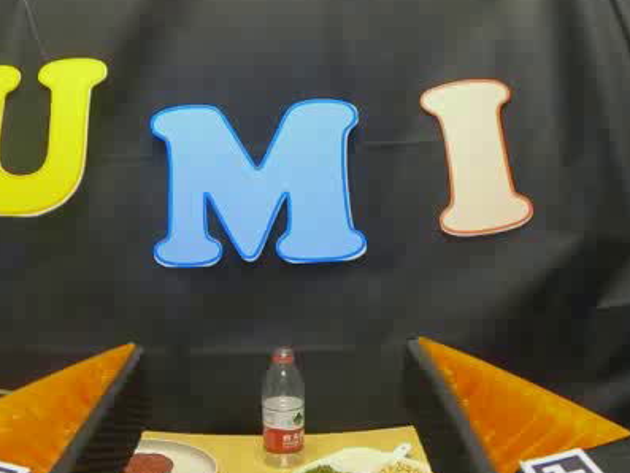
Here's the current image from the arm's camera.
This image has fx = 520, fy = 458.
Prompt: Camera-to-spot at (459, 307) range? Give it in cm. Use a full sentence.
Response: The photo places the spot at (459, 307) at a depth of 82.7 centimetres.

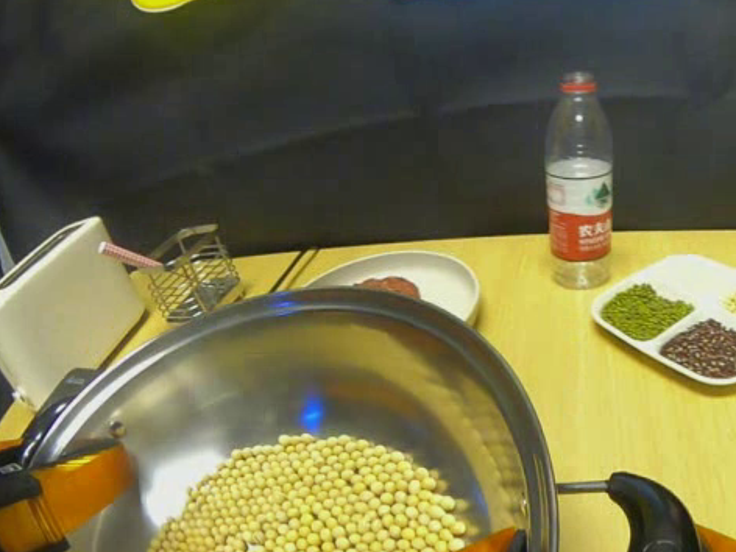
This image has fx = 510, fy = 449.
Prompt: Camera-to-spot at (226, 440) range? Give it in cm. Use a full sentence.
Response: The photo places the spot at (226, 440) at a depth of 27.8 centimetres.

